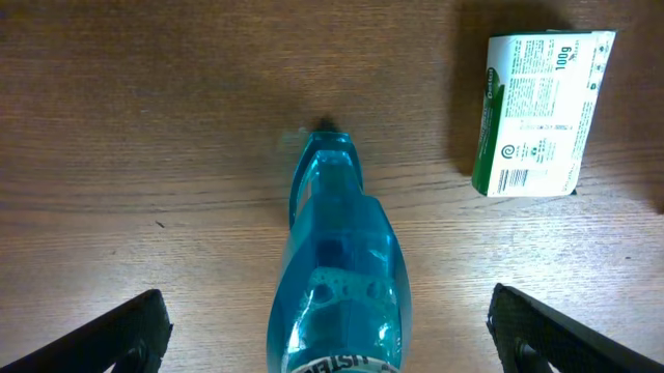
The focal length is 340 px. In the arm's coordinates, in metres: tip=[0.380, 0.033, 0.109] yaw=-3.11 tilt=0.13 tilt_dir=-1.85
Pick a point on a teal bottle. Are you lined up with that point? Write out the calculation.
Teal bottle: pixel (342, 311)
Going straight down, the gripper lands at: (324, 178)
Offset right in the image ≈ 0.002 m
Offset up in the image ≈ 0.012 m (measured in the arm's xy plane; from this camera angle, the point appears below the landing spot)
Image right, in the arm's axes = (cos(yaw), sin(yaw)) = (cos(-3.11), sin(-3.11)) = (-1.000, -0.032)
Image up, in the arm's axes = (-sin(yaw), cos(yaw)) = (0.032, -1.000)
Move = offset right × image right + offset up × image up = 0.002 × (-1.000, -0.032) + 0.012 × (0.032, -1.000) = (-0.002, -0.012) m
Goal = tip + move = (0.380, 0.033) + (-0.002, -0.012) = (0.378, 0.021) m
Distance to move = √((-0.002)² + (-0.012)²) = 0.012 m
Lined up (within 0.02 m)? 0.012 < 0.02, so yes
